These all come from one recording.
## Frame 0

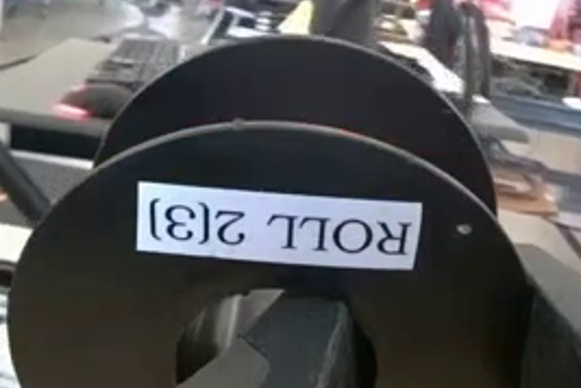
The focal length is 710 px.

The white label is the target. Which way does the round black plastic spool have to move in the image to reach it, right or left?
right
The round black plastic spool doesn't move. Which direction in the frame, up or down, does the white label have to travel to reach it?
down
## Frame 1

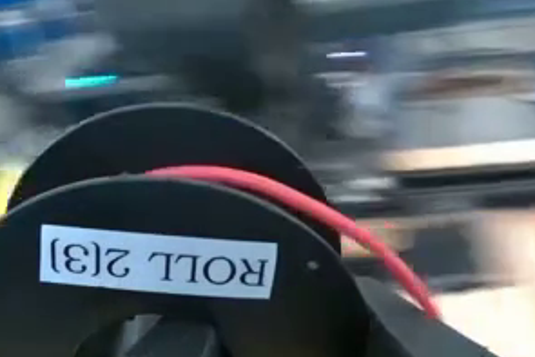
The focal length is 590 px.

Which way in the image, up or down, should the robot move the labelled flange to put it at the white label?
up
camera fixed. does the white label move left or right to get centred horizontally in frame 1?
right
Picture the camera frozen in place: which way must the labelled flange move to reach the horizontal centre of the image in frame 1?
right
